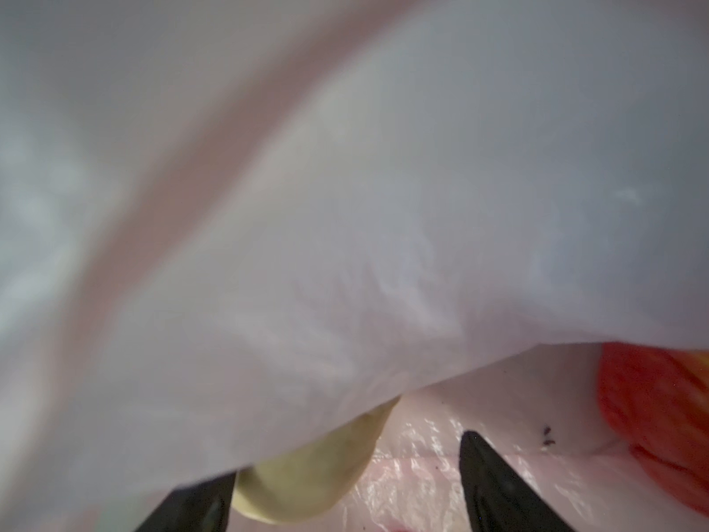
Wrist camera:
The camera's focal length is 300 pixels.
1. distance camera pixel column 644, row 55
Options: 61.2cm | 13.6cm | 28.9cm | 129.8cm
13.6cm
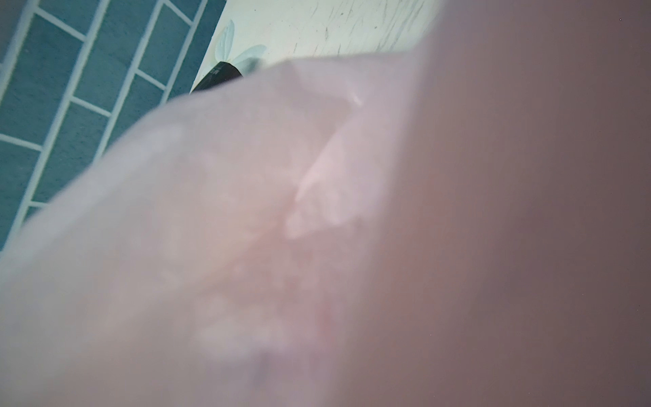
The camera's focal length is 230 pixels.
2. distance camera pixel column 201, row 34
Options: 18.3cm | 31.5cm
31.5cm
